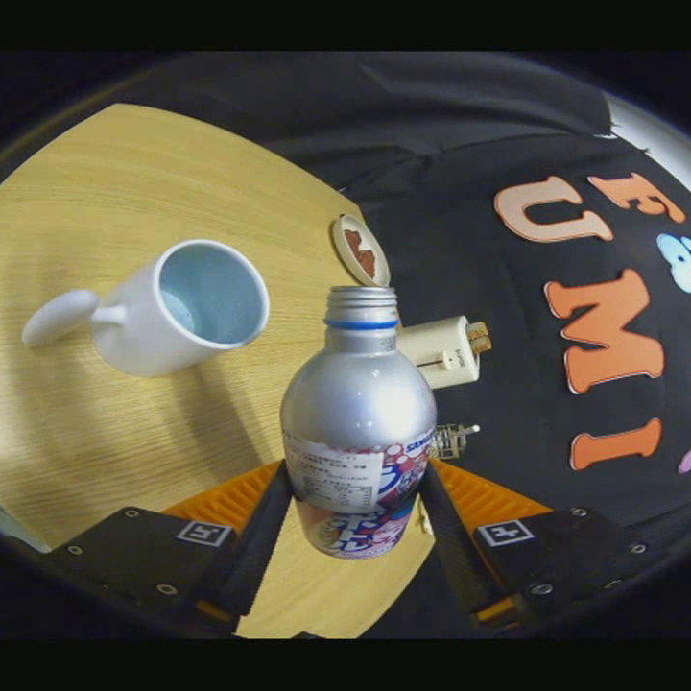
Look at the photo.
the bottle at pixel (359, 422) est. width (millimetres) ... 62
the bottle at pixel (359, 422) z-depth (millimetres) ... 106
